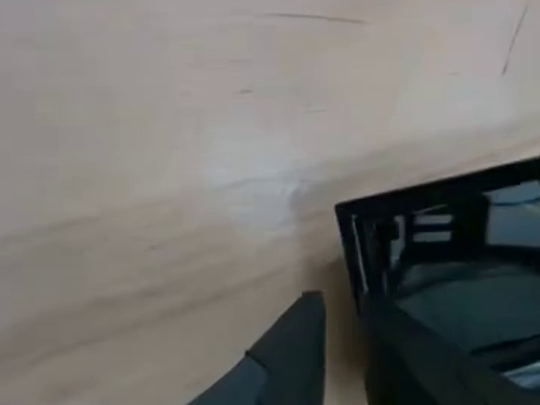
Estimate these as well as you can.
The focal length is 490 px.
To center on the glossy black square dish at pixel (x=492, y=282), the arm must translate right.
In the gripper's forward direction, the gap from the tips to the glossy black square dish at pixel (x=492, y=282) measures 9 mm.
